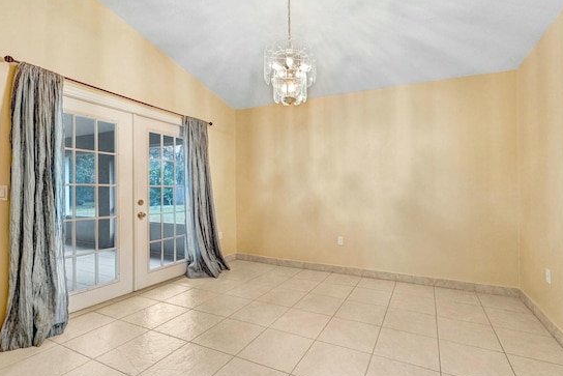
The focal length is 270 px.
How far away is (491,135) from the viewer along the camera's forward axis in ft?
9.89

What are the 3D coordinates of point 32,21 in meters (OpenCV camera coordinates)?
(-2.07, -1.38, 2.41)

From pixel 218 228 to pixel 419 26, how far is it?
143 inches

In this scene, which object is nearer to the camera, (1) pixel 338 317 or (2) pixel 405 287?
(1) pixel 338 317

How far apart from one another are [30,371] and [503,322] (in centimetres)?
368

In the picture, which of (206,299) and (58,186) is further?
(206,299)

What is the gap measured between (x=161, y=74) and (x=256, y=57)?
120cm

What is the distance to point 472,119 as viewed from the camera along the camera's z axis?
3101 millimetres

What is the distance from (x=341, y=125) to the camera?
383 centimetres

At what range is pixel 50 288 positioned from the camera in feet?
7.52

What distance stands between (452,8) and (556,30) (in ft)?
2.69

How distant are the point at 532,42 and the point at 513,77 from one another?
497mm

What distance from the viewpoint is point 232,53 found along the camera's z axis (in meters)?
3.40

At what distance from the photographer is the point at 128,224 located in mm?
3148

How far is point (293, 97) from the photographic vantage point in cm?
218

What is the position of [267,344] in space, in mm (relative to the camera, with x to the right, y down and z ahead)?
(-102, 1213, 2088)

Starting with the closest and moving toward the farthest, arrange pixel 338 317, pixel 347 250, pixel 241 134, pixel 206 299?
pixel 338 317 → pixel 206 299 → pixel 347 250 → pixel 241 134

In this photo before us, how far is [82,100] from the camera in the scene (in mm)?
2758

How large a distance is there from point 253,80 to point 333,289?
299 cm

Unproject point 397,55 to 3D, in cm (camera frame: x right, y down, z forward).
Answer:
(129, -146, 301)

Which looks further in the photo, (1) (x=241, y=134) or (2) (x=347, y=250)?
(1) (x=241, y=134)

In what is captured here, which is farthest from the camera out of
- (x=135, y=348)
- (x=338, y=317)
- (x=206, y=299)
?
(x=206, y=299)

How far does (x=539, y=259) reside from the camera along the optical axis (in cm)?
241
